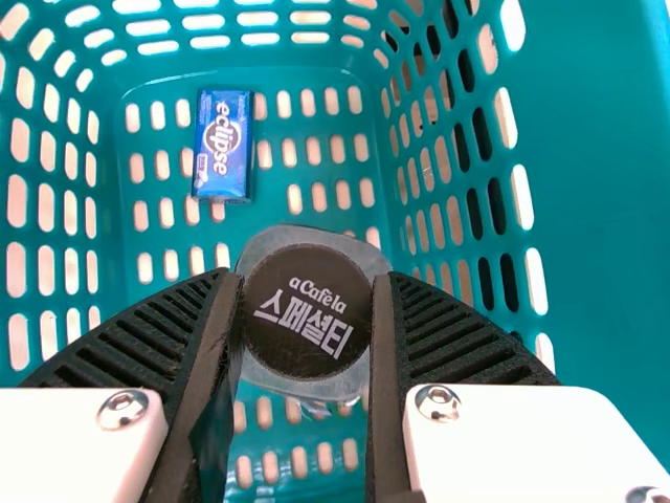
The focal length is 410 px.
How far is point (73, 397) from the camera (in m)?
0.066
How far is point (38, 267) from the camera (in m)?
0.208
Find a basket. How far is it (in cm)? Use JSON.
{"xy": [485, 140], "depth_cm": 18.2}
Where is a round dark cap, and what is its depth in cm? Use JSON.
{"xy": [308, 296], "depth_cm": 11.3}
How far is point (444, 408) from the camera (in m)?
0.065
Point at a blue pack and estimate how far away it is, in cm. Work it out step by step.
Location: (224, 121)
Edges: (221, 199), (226, 90)
Span in the image = √((226 − 221)² + (199 − 90)²) = 109 px
Actual span ≈ 7.5 cm
Depth = focal length × actual span / span in the image = 410 × 7.5 / 109 = 28.2 cm
